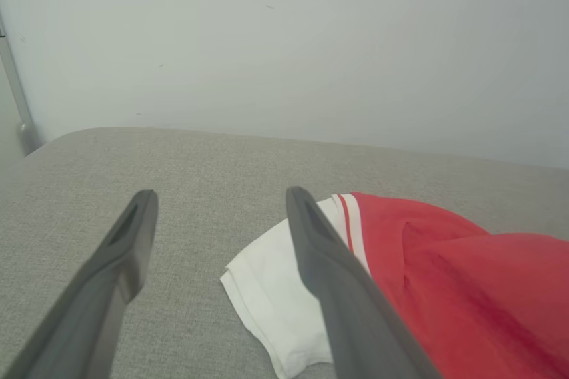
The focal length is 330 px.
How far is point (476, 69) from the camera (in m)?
0.571
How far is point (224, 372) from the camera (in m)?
0.196
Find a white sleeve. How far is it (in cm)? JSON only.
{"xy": [278, 310], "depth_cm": 21.7}
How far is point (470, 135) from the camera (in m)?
0.632
